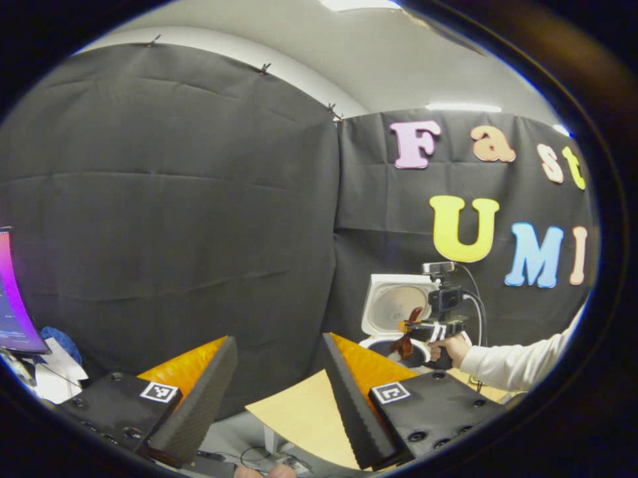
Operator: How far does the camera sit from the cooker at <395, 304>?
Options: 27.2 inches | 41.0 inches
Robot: 27.2 inches
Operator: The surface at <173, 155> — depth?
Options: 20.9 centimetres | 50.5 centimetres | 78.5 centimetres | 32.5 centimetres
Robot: 50.5 centimetres
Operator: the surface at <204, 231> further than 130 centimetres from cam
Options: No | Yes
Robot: No
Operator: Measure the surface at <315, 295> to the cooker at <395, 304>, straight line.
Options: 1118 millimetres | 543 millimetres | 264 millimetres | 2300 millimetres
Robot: 543 millimetres
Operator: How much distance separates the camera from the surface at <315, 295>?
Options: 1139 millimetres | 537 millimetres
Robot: 1139 millimetres
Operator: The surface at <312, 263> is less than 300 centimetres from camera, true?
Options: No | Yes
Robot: Yes
